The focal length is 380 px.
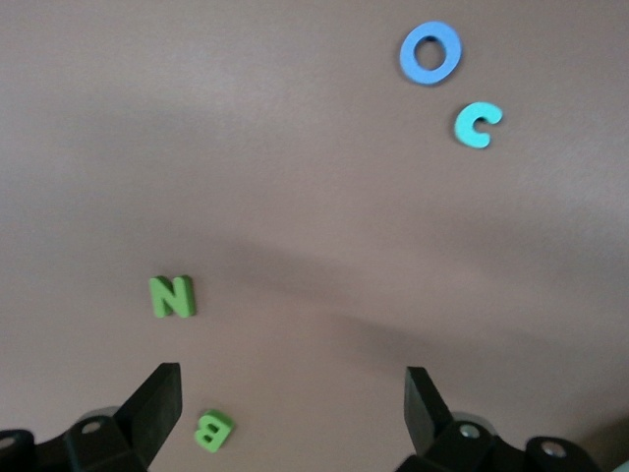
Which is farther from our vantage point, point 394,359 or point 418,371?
point 394,359

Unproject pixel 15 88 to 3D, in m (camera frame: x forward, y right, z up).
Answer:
(0.281, -0.224, 0.113)

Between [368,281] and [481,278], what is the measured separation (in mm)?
72

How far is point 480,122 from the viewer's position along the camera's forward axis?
22.3 centimetres

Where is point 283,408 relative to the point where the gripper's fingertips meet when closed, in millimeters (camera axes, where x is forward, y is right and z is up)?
(127, -16, -67)

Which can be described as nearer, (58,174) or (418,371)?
(418,371)

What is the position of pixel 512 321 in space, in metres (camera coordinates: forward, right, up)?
(0.243, 0.125, -0.052)

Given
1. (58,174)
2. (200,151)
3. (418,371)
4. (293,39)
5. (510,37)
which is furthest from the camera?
(58,174)

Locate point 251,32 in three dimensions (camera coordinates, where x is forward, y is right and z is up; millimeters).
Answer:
(238, -42, 130)

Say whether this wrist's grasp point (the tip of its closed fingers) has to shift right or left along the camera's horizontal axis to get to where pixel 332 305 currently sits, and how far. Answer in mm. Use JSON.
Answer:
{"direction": "right", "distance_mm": 21}

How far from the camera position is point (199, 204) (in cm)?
27.0

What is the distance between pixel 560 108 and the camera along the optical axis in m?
0.213

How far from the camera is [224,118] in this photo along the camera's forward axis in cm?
25.4

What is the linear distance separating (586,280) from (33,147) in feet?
1.300

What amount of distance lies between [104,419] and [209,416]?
0.688 feet

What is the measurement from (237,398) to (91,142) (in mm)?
223

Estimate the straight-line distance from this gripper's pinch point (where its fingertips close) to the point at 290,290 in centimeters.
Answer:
10.9

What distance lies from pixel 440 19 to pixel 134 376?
342mm

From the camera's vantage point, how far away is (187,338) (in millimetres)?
296

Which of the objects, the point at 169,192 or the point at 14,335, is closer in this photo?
the point at 169,192

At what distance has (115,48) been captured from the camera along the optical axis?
0.848 feet

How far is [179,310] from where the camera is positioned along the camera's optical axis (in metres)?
0.284

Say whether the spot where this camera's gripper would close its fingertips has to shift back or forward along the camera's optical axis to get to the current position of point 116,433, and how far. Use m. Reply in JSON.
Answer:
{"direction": "back", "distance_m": 0.062}

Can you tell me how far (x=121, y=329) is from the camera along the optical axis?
12.11 inches

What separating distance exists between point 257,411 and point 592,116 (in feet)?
0.979

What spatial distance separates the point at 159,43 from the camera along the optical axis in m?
0.252

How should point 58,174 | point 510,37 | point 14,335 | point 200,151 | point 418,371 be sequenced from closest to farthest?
point 418,371
point 510,37
point 200,151
point 58,174
point 14,335
